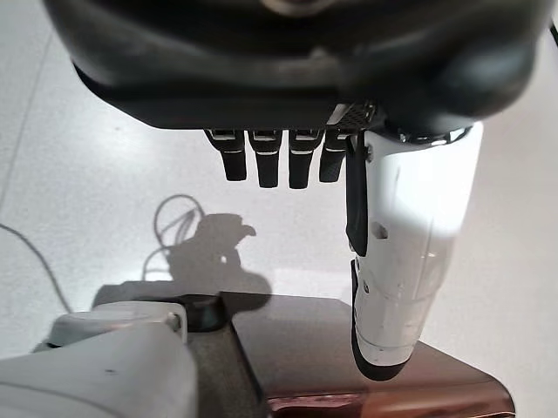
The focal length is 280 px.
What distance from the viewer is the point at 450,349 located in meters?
0.712

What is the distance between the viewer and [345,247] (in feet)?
2.257

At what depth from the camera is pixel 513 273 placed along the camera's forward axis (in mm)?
849

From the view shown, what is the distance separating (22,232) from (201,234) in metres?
0.298

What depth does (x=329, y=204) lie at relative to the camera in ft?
2.313

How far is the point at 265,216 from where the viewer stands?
0.641 m

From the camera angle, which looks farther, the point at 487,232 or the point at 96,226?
the point at 487,232

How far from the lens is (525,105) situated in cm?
110.9

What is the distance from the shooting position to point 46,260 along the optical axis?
48.8 cm

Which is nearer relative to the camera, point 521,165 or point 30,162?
point 30,162

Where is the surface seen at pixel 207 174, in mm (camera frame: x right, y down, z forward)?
(-172, -70, 623)

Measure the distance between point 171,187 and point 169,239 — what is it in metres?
0.109

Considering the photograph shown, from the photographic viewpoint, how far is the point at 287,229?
0.652m

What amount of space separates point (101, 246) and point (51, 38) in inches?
17.89

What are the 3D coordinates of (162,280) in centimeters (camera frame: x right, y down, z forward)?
(-23.4, 14.2, 53.8)

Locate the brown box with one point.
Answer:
(296, 348)

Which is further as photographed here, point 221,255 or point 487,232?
point 487,232

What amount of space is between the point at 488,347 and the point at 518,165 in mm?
635
